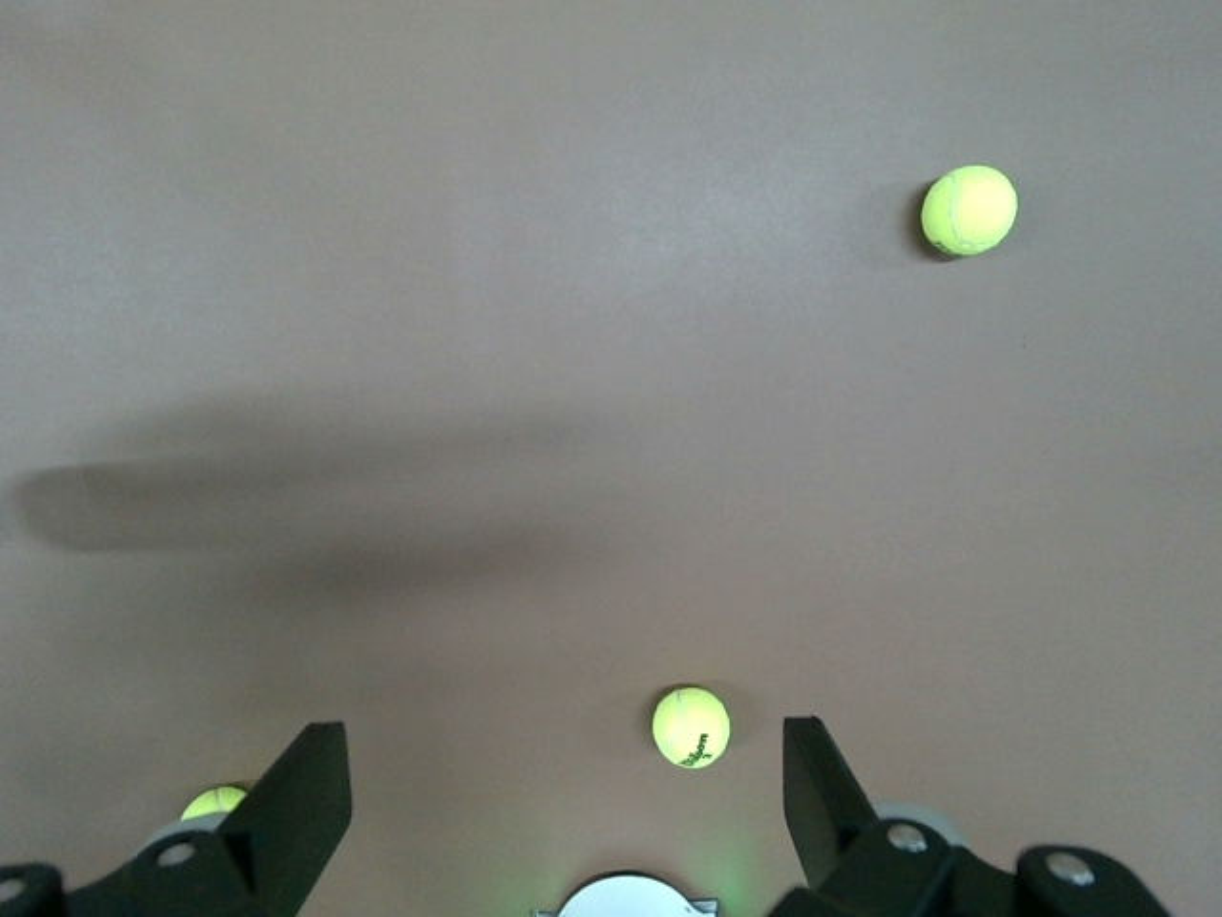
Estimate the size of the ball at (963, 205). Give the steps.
Real span ≈ 6.5 cm
Edge pixels: (938, 180), (999, 240)
Span in pixels = √((999 − 938)² + (240 − 180)²) = 86 px
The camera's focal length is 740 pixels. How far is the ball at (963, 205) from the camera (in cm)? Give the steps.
Distance from the camera = focal length × real span / span in pixels = 740 × 6.5 / 86 = 55.9 cm
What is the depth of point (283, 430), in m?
0.63
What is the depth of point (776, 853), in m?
0.72
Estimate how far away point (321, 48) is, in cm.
56.9
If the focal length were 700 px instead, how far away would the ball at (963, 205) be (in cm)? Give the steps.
Distance from the camera = focal length × real span / span in pixels = 700 × 6.5 / 86 = 52.9 cm
